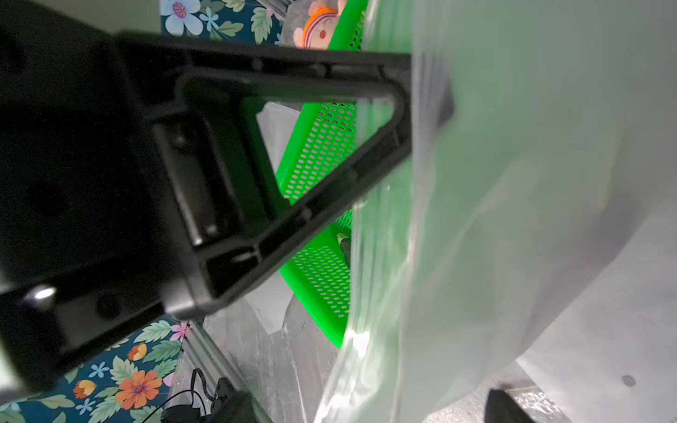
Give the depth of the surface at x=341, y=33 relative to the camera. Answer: Looks like 40.4 cm.
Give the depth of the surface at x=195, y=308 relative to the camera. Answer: Looks like 7.5 cm.
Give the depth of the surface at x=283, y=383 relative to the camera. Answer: Looks like 49.6 cm.
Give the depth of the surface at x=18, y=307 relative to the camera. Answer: Looks like 6.4 cm.
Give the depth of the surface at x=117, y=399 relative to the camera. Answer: Looks like 74.2 cm.
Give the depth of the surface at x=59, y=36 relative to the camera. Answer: Looks like 6.9 cm.
